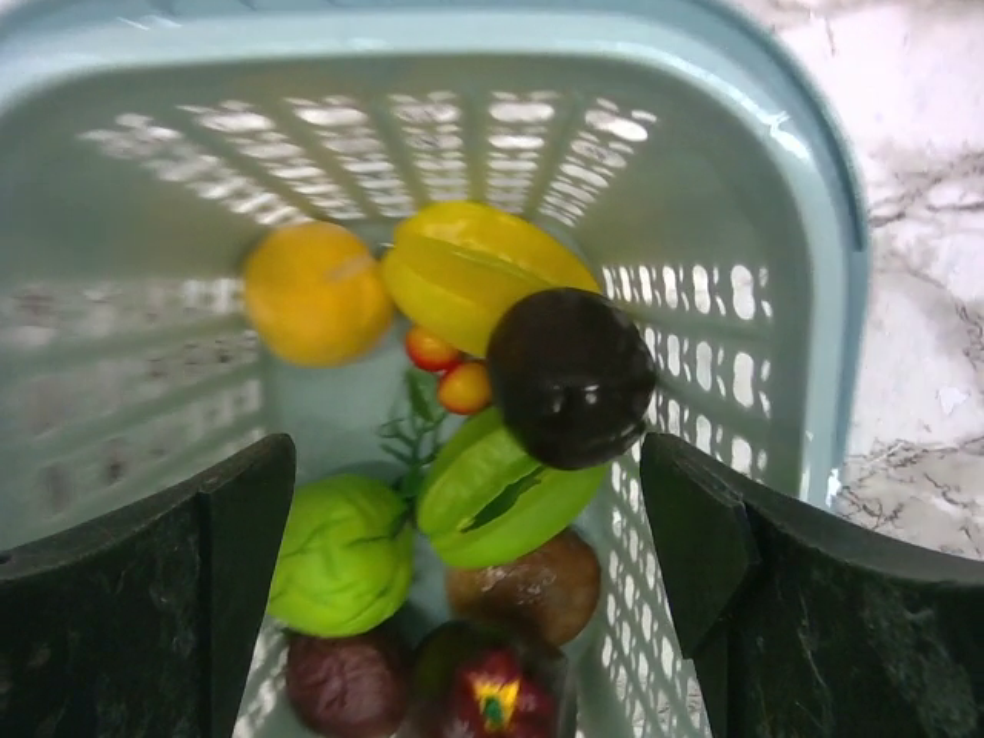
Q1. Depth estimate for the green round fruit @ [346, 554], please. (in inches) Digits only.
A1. 9.3

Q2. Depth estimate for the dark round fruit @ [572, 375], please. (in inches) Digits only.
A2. 7.5

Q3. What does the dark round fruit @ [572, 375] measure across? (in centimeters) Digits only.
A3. 5.4

